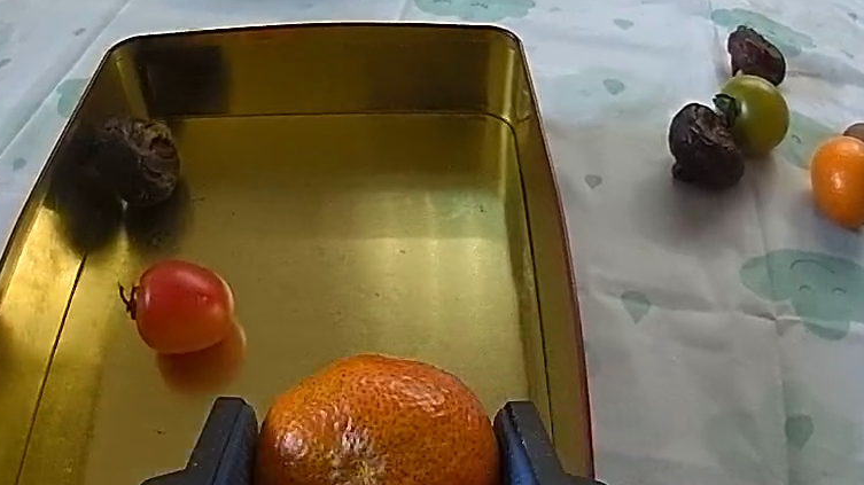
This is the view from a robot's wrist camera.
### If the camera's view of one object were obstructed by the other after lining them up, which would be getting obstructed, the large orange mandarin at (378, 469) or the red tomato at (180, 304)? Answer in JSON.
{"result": "the red tomato"}

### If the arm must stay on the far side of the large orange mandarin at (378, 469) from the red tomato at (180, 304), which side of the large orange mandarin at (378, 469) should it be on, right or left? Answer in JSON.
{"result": "right"}

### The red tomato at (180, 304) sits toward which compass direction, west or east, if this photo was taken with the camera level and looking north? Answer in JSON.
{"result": "west"}

